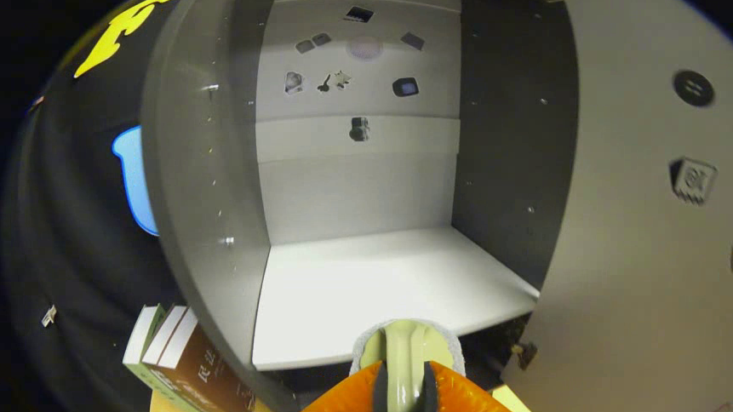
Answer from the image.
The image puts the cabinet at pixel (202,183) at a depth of 19 cm.
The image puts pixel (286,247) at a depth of 47 cm.
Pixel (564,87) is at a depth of 23 cm.
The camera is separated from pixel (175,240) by 14 cm.
